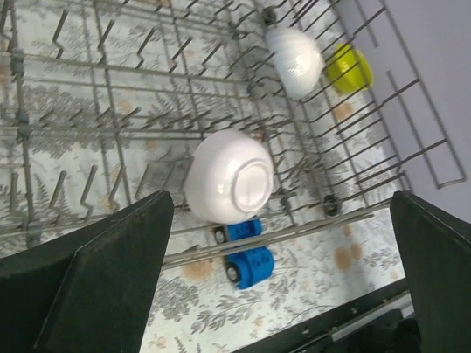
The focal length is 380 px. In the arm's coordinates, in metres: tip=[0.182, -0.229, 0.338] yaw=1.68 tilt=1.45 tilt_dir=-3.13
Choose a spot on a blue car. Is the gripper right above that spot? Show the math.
Blue car: pixel (249, 266)
Where the gripper would land: (73, 298)
Error right in the image ≈ 0.178 m
Error up in the image ≈ 0.054 m
Image right, in the arm's axes = (cos(yaw), sin(yaw)) = (cos(1.68), sin(1.68)) = (-0.109, 0.994)
Image up, in the arm's axes = (-sin(yaw), cos(yaw)) = (-0.994, -0.109)
Move = error right · image right + error up · image up = 0.178 · (-0.109, 0.994) + 0.054 · (-0.994, -0.109) = (-0.073, 0.171) m
New position = tip + move = (0.182, -0.229) + (-0.073, 0.171) = (0.109, -0.058) m
Length of the move = √((-0.073)² + 0.171²) = 0.186 m
Lined up (within 0.02 m)? 0.186 ≥ 0.02, so no
